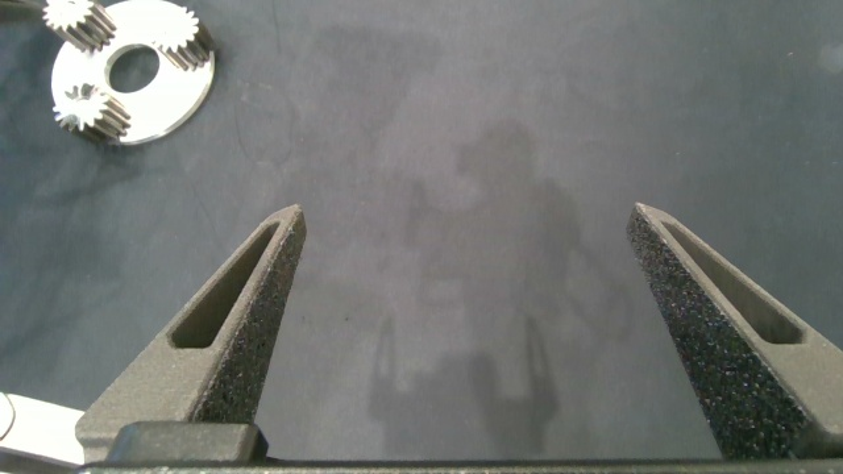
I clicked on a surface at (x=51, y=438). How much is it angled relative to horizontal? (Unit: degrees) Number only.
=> 1
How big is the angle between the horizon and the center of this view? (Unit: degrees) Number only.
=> 76
